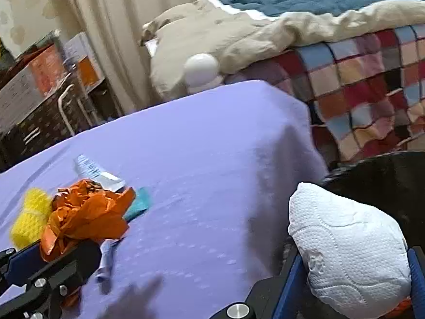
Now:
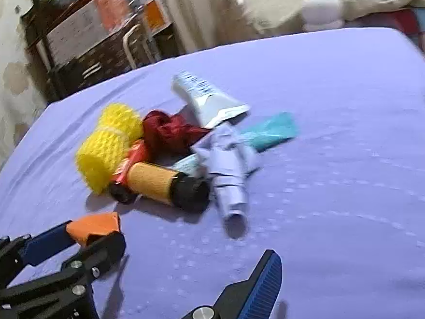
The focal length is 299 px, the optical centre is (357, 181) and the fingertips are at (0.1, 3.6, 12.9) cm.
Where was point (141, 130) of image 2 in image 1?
[52, 209]
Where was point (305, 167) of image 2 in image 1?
[150, 234]
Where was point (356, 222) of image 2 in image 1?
[171, 279]
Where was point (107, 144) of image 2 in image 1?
[30, 224]
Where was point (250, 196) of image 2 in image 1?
[115, 261]
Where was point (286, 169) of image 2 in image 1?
[139, 237]
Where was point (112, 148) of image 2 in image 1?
[33, 227]
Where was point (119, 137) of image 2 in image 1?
[38, 217]
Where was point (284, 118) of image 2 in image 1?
[141, 193]
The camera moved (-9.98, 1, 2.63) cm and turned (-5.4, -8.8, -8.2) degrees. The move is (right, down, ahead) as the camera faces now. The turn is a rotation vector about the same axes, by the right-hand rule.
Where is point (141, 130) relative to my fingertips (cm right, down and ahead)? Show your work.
In image 1: (52, 209)
Lens distortion: too large to triangulate
Depth ≈ 20.7 cm
Right of the camera ≈ -18.8 cm
Down from the camera ≈ -4.4 cm
Offset = (right, down, depth) - fingertips = (-18.8, -4.4, 20.7) - (0.1, 3.6, 12.9) = (-18.9, -8.0, 7.8) cm
Between the fingers? no
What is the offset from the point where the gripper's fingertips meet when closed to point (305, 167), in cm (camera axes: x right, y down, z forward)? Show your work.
In image 1: (150, 234)
Lens distortion: too large to triangulate
Depth ≈ 18.5 cm
Right of the camera = (x - centre x) · depth / focal length = (305 - 357) · 18.5 / 299 = -3.2 cm
Down from the camera = (y - centre y) · depth / focal length = (167 - 181) · 18.5 / 299 = -0.9 cm
Offset = (right, down, depth) - fingertips = (-3.2, -0.9, 18.5) - (0.1, 3.6, 12.9) = (-3.3, -4.5, 5.6) cm
Between the fingers? no
